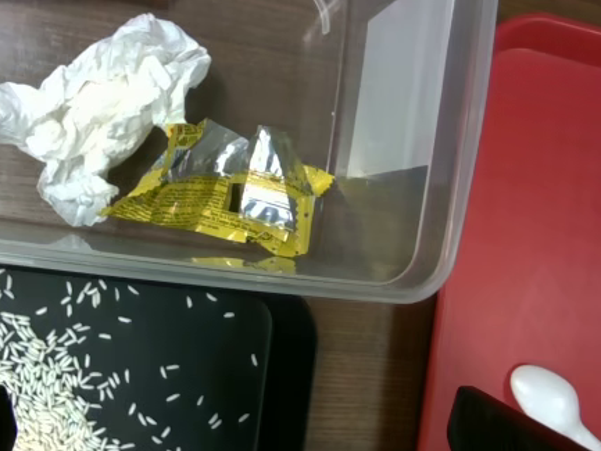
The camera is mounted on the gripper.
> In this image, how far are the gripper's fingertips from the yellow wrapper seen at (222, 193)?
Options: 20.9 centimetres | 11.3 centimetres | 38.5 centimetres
11.3 centimetres
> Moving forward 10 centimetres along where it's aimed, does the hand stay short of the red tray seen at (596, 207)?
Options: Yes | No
Yes
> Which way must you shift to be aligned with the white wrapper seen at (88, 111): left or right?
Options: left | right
left
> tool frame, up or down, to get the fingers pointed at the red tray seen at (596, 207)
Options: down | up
down
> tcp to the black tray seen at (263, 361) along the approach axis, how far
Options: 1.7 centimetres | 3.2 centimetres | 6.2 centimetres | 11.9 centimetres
11.9 centimetres
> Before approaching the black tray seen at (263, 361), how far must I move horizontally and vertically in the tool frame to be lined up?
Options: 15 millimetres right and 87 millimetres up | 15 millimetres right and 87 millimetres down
15 millimetres right and 87 millimetres down
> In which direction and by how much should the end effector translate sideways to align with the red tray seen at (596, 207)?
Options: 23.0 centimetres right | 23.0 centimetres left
23.0 centimetres right
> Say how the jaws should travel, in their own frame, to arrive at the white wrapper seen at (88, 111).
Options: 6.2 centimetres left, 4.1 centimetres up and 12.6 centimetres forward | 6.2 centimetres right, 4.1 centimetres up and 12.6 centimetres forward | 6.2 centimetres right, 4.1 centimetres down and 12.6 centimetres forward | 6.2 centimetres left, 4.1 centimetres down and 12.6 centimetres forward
6.2 centimetres left, 4.1 centimetres up and 12.6 centimetres forward
